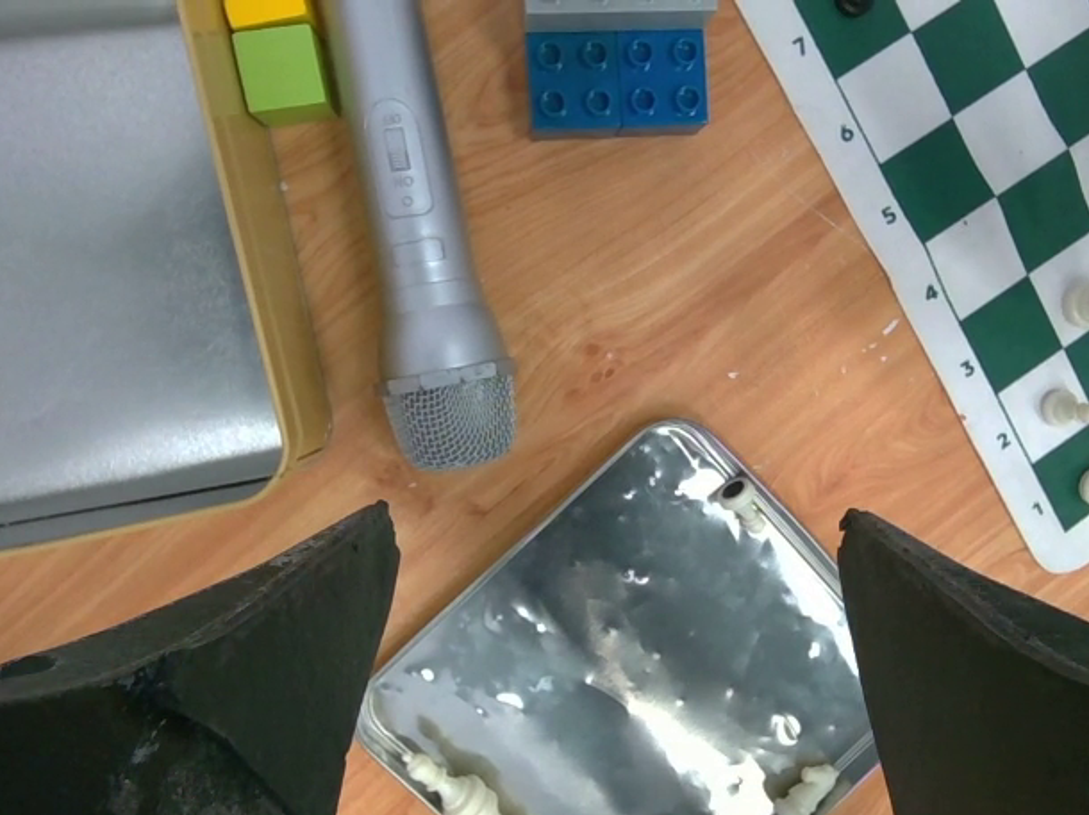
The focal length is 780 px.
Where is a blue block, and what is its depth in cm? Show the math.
Pixel: (570, 57)
Opposite edges: (529, 85), (619, 83)
Span in pixels = sqrt((619 - 529)^2 + (85 - 83)^2) = 90 px
Real span: about 3.1 cm
Depth = focal length * real span / span in pixels = 780 * 3.1 / 90 = 26.9 cm
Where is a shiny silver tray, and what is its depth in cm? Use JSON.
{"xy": [629, 678], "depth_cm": 32.6}
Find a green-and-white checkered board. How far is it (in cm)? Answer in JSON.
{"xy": [1023, 123], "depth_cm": 31.5}
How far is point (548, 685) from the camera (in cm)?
32.2
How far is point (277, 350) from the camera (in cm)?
23.7
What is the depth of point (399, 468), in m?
0.300
